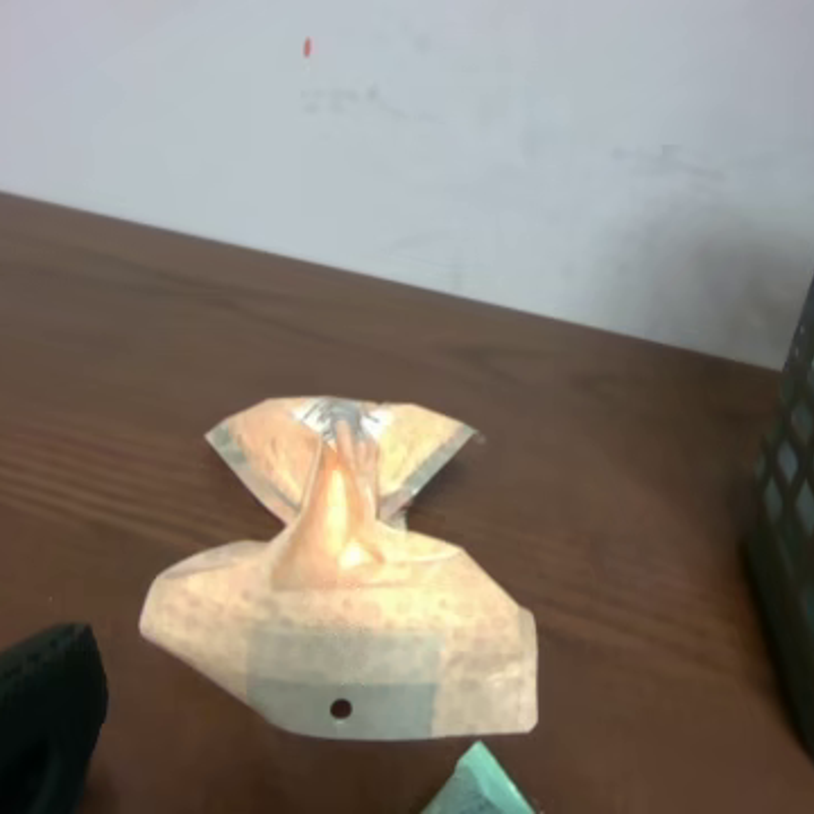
The along-axis distance from the fingertips to the twisted cream packet at pixel x=342, y=620 works out to 128 millimetres.
Relative to my fingers, the twisted cream packet at pixel x=342, y=620 is on my left.
